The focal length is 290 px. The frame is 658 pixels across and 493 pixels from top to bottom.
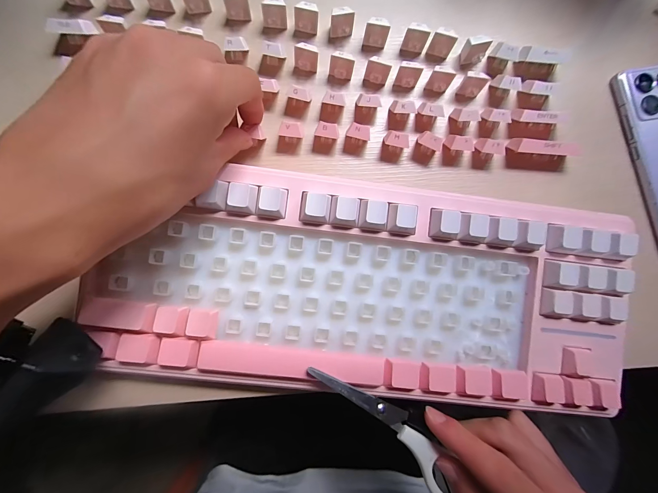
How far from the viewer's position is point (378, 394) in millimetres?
185

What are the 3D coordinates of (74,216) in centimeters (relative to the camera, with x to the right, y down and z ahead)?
(-9.5, -1.1, 10.8)

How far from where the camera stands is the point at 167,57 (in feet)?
0.393

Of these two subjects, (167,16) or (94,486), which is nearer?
(167,16)

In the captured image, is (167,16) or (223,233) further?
(167,16)

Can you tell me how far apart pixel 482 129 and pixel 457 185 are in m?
0.051

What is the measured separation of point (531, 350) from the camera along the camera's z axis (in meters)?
0.192

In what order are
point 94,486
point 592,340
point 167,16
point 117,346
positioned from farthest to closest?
1. point 94,486
2. point 167,16
3. point 592,340
4. point 117,346

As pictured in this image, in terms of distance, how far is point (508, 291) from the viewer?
0.200 meters

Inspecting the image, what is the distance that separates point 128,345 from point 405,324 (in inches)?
6.75

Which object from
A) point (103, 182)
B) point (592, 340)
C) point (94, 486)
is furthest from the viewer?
point (94, 486)

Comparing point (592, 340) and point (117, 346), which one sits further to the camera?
point (592, 340)

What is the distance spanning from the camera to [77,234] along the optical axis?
0.359 feet

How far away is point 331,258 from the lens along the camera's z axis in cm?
19.3

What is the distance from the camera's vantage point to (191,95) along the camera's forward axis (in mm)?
122

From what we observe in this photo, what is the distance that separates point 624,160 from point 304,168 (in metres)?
0.257

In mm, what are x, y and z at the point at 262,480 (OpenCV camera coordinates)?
(-79, 278, 344)

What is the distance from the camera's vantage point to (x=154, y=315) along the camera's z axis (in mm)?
173

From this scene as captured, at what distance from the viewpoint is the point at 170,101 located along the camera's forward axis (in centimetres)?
11.8

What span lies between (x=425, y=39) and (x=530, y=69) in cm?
9.1

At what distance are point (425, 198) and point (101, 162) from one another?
17.3 cm

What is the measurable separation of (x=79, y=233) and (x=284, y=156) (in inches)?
5.51

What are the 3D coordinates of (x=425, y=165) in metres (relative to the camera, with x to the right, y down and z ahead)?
(0.075, -0.063, 0.226)
